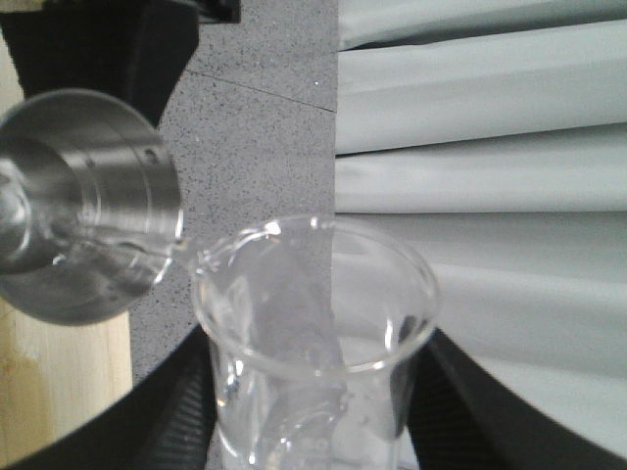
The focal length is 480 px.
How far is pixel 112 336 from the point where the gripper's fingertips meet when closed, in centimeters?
21.3

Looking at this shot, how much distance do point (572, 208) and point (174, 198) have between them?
430 millimetres

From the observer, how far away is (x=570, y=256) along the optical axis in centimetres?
47.3

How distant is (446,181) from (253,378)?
17.98 inches

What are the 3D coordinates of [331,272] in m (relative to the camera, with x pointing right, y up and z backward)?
(0.004, -0.012, -0.118)

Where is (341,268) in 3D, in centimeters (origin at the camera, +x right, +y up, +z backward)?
(0.6, -1.1, -12.3)

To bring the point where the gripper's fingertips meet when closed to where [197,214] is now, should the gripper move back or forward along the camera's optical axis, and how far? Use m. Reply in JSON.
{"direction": "forward", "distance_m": 0.254}

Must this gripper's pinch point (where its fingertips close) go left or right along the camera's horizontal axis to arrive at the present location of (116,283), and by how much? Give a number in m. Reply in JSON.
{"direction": "left", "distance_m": 0.045}

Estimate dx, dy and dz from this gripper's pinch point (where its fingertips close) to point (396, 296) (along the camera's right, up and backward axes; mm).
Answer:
(20, 13, -6)

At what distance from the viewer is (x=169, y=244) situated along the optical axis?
0.360ft

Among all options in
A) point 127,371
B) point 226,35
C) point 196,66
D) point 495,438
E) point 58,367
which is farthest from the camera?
point 226,35

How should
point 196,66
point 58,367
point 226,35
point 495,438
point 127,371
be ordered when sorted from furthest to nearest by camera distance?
point 226,35 → point 196,66 → point 127,371 → point 58,367 → point 495,438

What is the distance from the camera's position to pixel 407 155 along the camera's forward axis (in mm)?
538

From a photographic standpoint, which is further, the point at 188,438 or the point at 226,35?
the point at 226,35

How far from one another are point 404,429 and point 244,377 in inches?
1.46

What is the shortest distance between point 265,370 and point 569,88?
454mm

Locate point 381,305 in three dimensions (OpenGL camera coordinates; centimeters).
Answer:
(1.6, -2.0, -12.0)

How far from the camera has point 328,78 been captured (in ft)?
1.77

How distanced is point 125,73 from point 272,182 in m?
0.35

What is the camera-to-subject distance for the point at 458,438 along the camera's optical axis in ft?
0.27

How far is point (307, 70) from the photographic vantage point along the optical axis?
0.50 m

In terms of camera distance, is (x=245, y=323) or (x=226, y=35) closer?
(x=245, y=323)

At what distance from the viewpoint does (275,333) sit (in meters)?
0.11

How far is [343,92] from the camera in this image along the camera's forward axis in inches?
21.78

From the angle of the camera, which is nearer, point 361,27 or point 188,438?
point 188,438

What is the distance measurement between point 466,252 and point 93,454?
48.7 cm

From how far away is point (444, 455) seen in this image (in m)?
0.09
